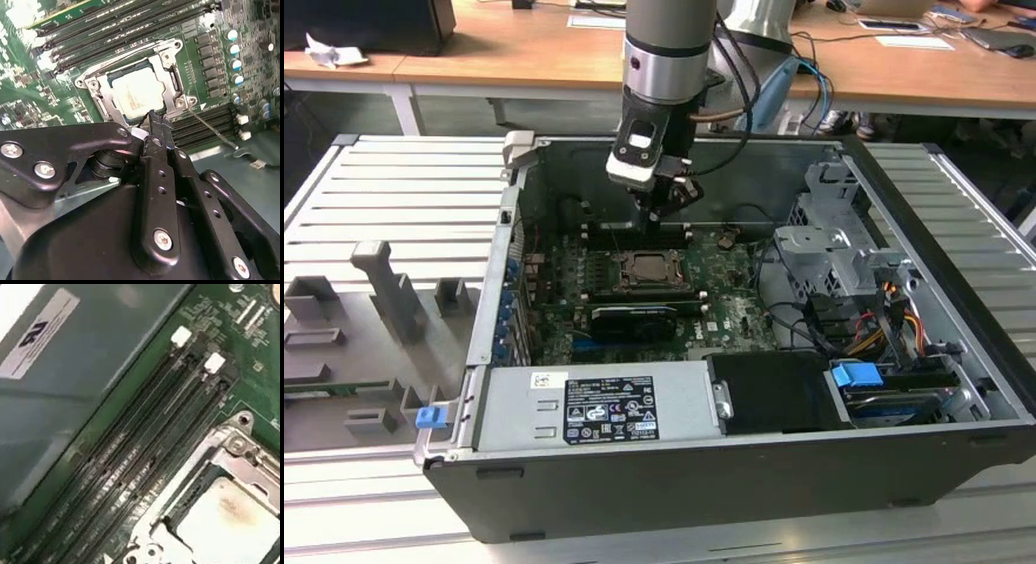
Quick one: depth of the cpu at (224,515), in inches? Leave out the unit.
8.8
What's nearer the camera in this picture, the spot at (49,362) or the cover at (177,489)?
spot at (49,362)
Give me the range from the camera to the spot at (157,551). Report lengths in inches. Leave out the unit.
9.2
What's the camera depth reading for the spot at (31,427), in inches? Leave out the unit.
7.2
How much distance separates the camera from the spot at (48,480), in inches? Leave out the unit.
9.7
Tell me how far into the scene the spot at (246,519) sits, measured from the camera. Report lengths in inches. Leave out the unit.
8.7
distance from camera to the spot at (185,285), in inches? Leave out the unit.
8.8
How far back from the lens is the spot at (126,528), in inches? Leave out the unit.
9.5
